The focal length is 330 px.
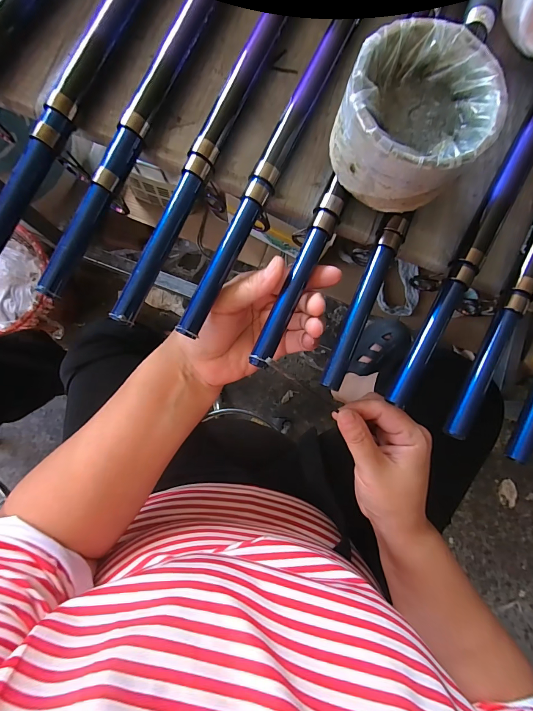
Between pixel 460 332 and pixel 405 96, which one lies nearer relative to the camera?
pixel 405 96

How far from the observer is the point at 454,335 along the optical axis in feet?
3.37

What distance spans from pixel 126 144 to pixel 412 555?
13.99 inches

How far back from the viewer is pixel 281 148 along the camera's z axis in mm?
220

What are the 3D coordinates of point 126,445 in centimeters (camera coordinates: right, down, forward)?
(-10.6, 6.8, 24.9)

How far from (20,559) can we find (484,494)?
1.20m

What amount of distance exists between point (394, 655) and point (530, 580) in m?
1.22

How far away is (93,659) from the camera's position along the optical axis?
0.515 ft

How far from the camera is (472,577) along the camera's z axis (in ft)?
3.24

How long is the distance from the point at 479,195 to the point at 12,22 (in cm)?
34.1

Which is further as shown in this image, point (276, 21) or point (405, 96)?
point (276, 21)

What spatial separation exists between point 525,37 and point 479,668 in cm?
46.4

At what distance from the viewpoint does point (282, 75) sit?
0.24 meters

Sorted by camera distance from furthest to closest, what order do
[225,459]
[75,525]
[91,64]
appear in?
1. [225,459]
2. [75,525]
3. [91,64]

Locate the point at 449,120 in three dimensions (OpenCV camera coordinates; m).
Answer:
(0.105, -0.134, 0.188)

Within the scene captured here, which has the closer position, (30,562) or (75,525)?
(30,562)

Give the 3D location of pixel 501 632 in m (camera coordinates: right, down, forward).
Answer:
(0.191, 0.225, 0.267)

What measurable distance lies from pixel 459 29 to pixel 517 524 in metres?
1.29

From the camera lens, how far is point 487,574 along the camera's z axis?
3.280 ft

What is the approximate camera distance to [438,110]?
187 mm

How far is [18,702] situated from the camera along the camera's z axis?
140 mm

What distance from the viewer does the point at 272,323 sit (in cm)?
21.2

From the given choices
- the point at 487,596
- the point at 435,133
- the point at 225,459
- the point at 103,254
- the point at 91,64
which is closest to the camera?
the point at 435,133
